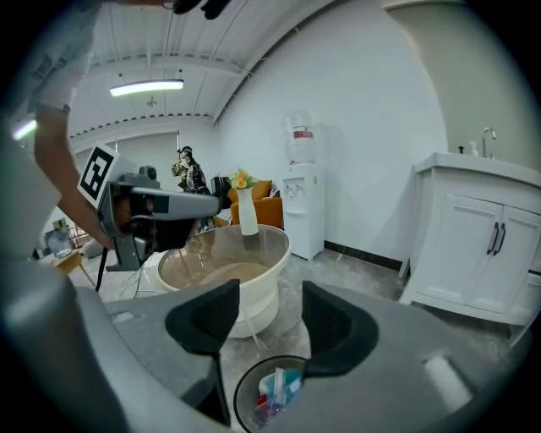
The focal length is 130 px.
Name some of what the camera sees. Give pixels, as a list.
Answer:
- trash bin (243,395)

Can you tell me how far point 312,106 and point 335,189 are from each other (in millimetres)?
870

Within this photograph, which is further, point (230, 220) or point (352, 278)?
point (230, 220)

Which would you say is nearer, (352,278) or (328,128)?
(352,278)

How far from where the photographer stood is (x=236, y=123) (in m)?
2.287

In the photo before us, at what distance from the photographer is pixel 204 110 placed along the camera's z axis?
2.600 metres

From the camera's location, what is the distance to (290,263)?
113.1cm

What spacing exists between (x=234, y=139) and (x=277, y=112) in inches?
56.63

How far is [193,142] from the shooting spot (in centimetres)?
292.2

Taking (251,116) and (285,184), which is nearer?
(285,184)

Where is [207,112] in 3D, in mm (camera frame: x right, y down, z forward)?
(-1795, -2897, 2743)

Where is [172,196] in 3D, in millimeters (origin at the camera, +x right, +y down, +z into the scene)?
(-105, -21, 114)

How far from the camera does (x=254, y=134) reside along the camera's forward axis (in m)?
1.897

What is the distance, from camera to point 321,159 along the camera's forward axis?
1.123 metres

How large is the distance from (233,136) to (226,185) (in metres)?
1.177

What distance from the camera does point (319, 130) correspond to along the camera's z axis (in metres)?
1.051

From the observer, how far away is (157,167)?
101.22 inches

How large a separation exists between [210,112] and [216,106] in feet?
1.031
